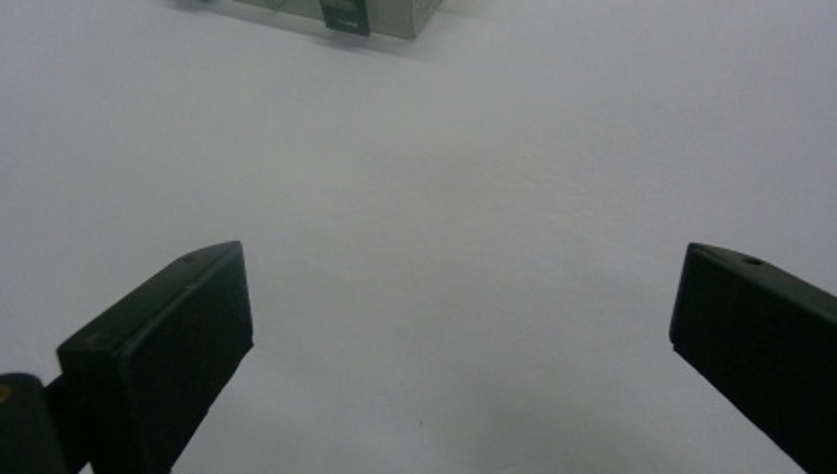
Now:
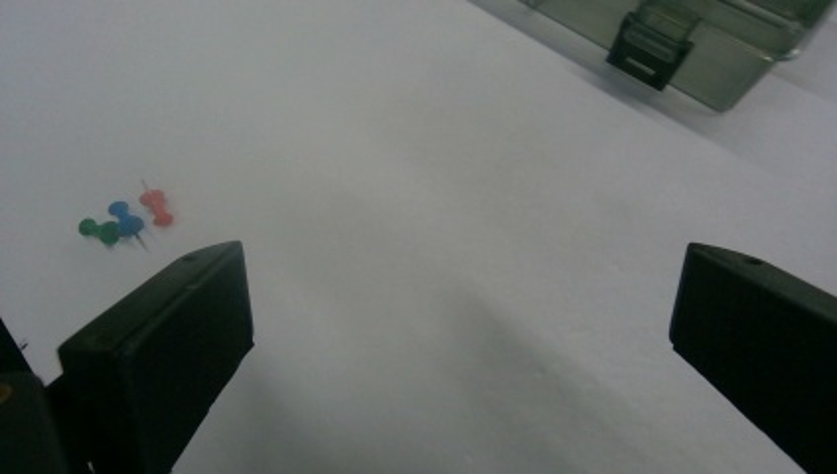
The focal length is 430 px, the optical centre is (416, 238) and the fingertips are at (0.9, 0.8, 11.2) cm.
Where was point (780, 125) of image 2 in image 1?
[453, 39]
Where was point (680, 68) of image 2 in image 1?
[368, 15]
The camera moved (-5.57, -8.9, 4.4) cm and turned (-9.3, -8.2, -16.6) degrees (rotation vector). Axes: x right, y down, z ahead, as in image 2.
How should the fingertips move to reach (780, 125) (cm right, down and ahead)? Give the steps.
In image 1: (453, 39)
Lens distortion: small
Corrected for the turn = (453, 39) rotated by (9.3, 8.2, 16.6) degrees = (596, -30)
Disparity in x = 596 - 780 = -184 px
Pixels from centre = 596 - 416 = 180 px
Depth = (focal length * move right - pixels from centre * move ahead) / disparity = (430 * (-5.57) - 180 * 4.4) / (-184) = (-2395.1 - 792) / (-184) = -3187.1 / (-184) = 17.3 cm
Right of the camera: about 14.8 cm
Down from the camera: about -4.6 cm
Offset = (right, down, depth) - fingertips = (14.8, -4.6, 17.3) - (0.9, 0.8, 11.2) = (13.9, -5.4, 6.1) cm
If I closed now, would that point be between the fingertips? no
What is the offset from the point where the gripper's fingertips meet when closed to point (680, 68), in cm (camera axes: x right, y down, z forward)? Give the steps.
In image 1: (368, 15)
Lens distortion: small
Corrected for the turn = (368, 15) rotated by (9.3, 8.2, 16.6) degrees = (511, -79)
Disparity in x = 511 - 680 = -169 px
Pixels from centre = 511 - 416 = 95 px
Depth = (focal length * move right - pixels from centre * move ahead) / disparity = (430 * (-5.57) - 95 * 4.4) / (-169) = (-2395.1 - 418) / (-169) = -2813.1 / (-169) = 16.6 cm
Right of the camera = (x - centre x) * depth / focal length = (680 - 416) * 16.6 / 430 = 10.2 cm
Down from the camera = (y - centre y) * depth / focal length = (68 - 238) * 16.6 / 430 = -6.6 cm
Offset = (right, down, depth) - fingertips = (10.2, -6.6, 16.6) - (0.9, 0.8, 11.2) = (9.3, -7.4, 5.4) cm
If I closed now, would that point be between the fingertips? no
